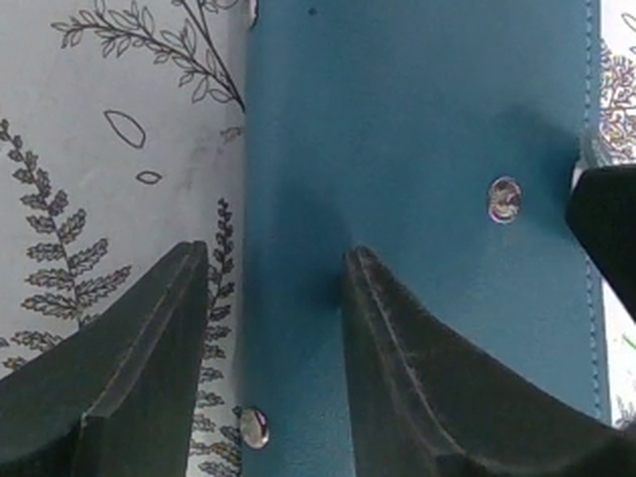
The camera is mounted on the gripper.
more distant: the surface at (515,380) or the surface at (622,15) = the surface at (622,15)
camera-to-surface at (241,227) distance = 15.9 cm
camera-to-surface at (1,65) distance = 13.2 cm
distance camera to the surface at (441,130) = 16.0 cm
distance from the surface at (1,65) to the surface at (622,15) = 15.7 cm
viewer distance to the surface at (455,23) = 16.0 cm
